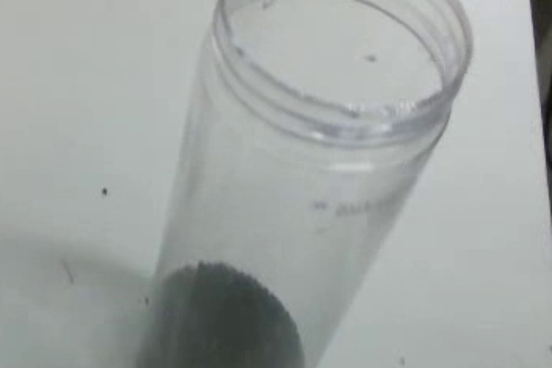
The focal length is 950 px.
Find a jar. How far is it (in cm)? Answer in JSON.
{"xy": [303, 191], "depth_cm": 23.0}
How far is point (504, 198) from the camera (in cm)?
43.7
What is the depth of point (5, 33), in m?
0.460
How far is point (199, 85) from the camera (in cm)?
23.2
